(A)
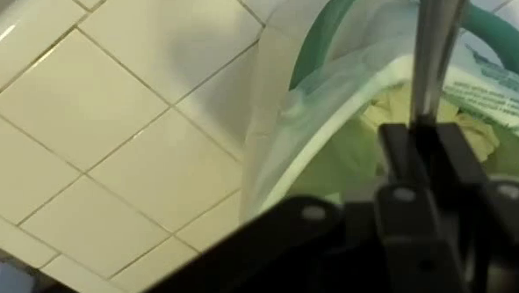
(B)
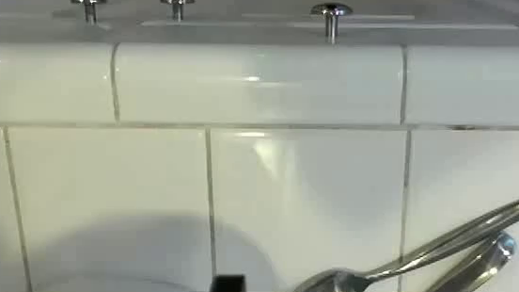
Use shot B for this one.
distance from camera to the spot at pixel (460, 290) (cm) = 39.9
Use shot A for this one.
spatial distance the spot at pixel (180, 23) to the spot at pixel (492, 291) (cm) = 42.4
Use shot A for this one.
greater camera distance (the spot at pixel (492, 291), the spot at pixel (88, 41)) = spot at pixel (88, 41)
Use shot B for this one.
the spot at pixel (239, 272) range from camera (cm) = 41.1
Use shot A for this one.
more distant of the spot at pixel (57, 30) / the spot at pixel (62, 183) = spot at pixel (62, 183)
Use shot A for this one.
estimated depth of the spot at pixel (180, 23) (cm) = 51.6
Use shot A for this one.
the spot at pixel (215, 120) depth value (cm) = 58.0
